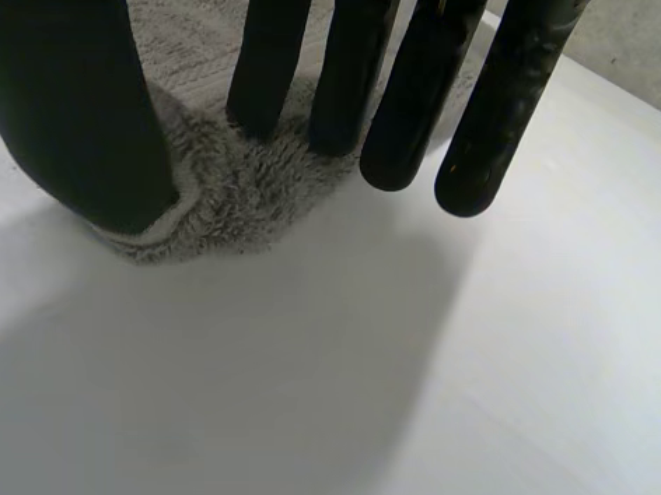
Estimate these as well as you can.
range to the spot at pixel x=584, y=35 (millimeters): 563
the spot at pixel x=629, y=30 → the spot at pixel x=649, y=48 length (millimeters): 26
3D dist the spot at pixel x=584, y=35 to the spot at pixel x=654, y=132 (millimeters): 122
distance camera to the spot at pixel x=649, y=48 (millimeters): 547
